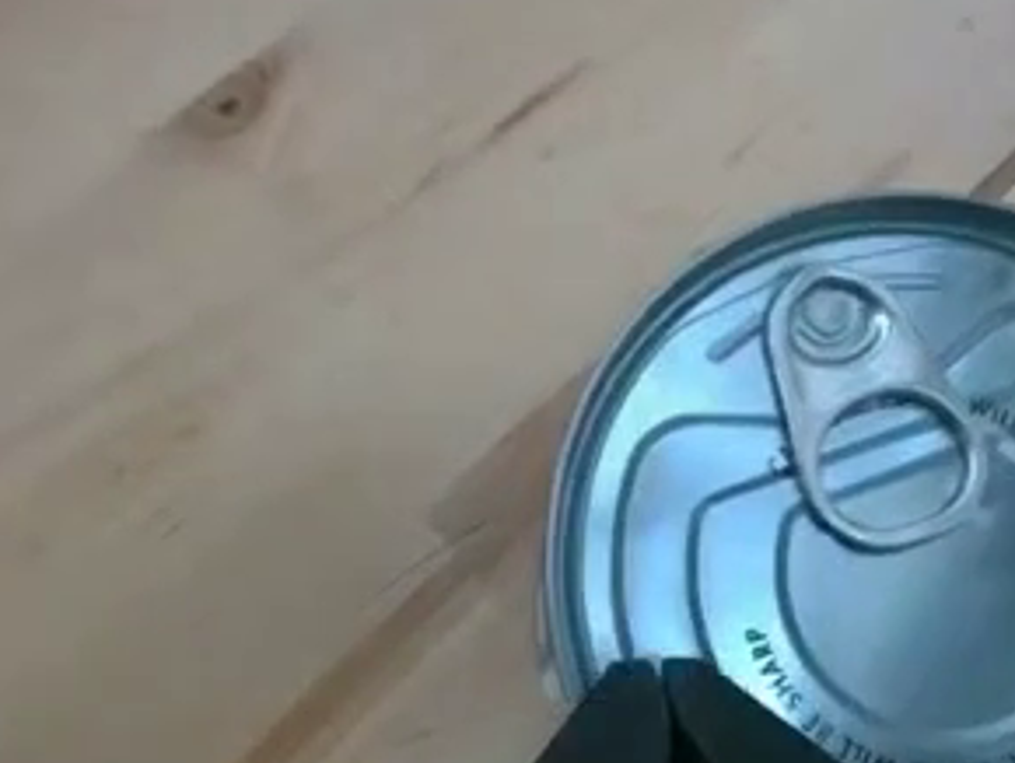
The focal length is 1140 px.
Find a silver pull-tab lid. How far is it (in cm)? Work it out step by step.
Pixel: (848, 355)
Edges: (797, 276), (930, 542)
Span in pixels = sqrt((930 - 797)^2 + (542 - 276)^2) = 297 px
Real span: about 3.8 cm
Depth = focal length * real span / span in pixels = 1140 * 3.8 / 297 = 14.6 cm
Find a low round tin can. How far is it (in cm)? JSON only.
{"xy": [936, 498], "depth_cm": 14.5}
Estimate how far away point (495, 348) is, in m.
0.153
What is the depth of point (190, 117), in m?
0.155
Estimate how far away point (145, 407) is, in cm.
14.6
